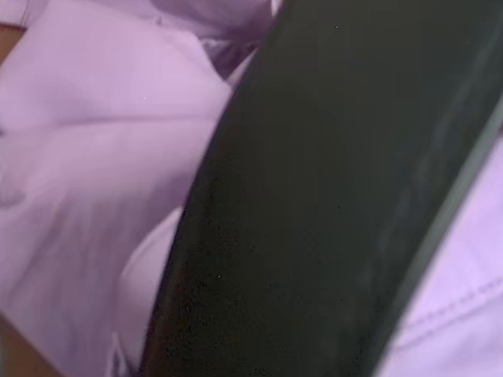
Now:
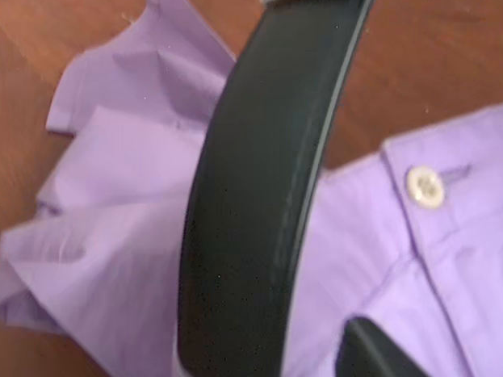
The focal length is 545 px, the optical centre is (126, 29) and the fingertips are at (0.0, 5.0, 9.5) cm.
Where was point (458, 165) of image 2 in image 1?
out of view
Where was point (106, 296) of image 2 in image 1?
[54, 260]
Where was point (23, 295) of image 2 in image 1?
out of view
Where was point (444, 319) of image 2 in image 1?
out of view
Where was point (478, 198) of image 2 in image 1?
out of view
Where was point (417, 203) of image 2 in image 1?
out of view
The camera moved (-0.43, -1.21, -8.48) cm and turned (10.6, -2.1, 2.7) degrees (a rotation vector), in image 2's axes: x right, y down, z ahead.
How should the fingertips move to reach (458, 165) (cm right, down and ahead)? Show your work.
Match in image 1: out of view, so can't triangulate
Depth ≈ 19.6 cm
Right of the camera ≈ 12.0 cm
Down from the camera ≈ 4.6 cm
From the fingertips = (right, down, depth) - fingertips = (12.0, 4.6, 19.6) - (0.0, 5.0, 9.5) = (12.0, -0.4, 10.1) cm
Would closing now pinch that exact spot? no
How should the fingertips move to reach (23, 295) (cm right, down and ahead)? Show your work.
Match in image 1: out of view, so can't triangulate
Depth ≈ 26.6 cm
Right of the camera ≈ -5.0 cm
Down from the camera ≈ 12.1 cm
From the fingertips = (right, down, depth) - fingertips = (-5.0, 12.1, 26.6) - (0.0, 5.0, 9.5) = (-5.0, 7.1, 17.1) cm
Would closing now pinch that exact spot? no
